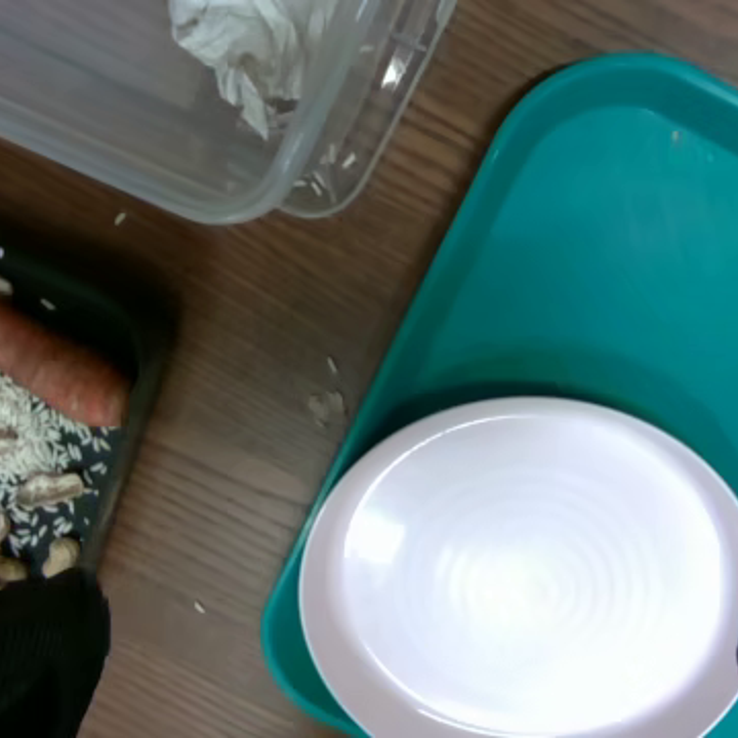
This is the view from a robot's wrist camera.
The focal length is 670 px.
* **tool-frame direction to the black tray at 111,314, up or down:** down
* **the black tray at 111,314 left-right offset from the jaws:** 12.3cm left
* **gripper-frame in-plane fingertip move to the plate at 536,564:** 4.7cm right and 12.8cm down
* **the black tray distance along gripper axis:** 17.0cm
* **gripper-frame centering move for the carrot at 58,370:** 13.9cm left and 3.7cm down
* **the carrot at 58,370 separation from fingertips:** 21.1cm
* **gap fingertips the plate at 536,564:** 20.2cm
